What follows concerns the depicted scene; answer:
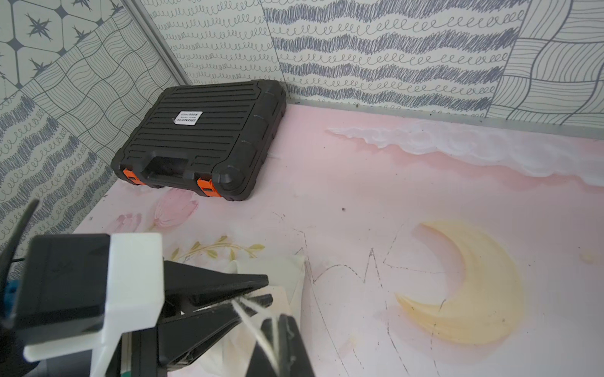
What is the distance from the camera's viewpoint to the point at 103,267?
90 millimetres

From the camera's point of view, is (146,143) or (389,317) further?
(146,143)

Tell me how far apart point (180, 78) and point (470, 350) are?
0.905m

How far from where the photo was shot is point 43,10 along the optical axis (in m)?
0.490

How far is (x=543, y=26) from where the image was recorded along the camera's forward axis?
37.2cm

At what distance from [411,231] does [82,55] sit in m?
0.801

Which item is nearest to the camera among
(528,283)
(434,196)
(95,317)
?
(95,317)

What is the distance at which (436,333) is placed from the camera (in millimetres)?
335

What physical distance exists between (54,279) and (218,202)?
0.451m

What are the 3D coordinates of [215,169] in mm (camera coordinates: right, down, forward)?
(-162, -34, 462)

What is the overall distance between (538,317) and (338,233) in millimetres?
245

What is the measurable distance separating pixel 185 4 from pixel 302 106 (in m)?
0.356

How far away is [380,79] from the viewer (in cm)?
52.8

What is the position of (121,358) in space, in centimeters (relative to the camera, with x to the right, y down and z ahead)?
(-10.3, 9.0, 13.7)

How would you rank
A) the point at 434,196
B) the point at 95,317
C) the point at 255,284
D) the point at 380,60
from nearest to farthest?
the point at 95,317 → the point at 255,284 → the point at 434,196 → the point at 380,60

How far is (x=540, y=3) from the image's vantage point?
1.164ft

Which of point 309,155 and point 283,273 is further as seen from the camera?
point 309,155

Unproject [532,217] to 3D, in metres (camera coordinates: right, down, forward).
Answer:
(0.308, 0.037, 0.382)

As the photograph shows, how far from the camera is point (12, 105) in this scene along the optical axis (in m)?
0.476

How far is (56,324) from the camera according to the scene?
7.9 cm

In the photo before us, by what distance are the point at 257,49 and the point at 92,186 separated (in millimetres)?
562

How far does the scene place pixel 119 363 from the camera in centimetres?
13.6

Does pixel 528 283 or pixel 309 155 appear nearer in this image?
pixel 528 283
